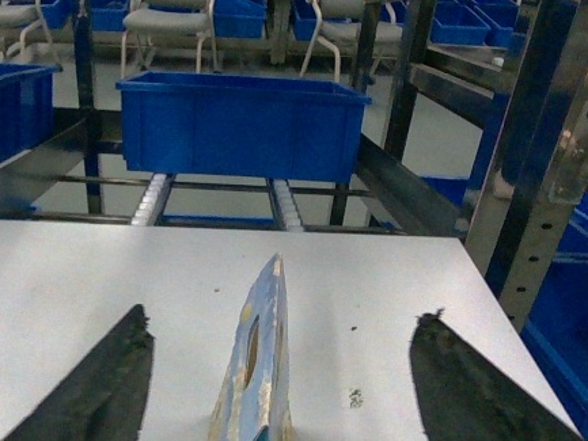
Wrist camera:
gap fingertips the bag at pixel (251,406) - 15.4 cm
